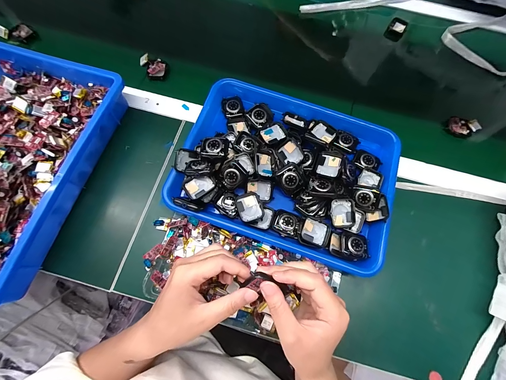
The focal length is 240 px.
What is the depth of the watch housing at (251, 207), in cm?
35.1
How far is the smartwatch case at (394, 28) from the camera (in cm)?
52.5
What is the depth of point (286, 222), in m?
0.343
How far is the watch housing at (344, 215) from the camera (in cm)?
35.0
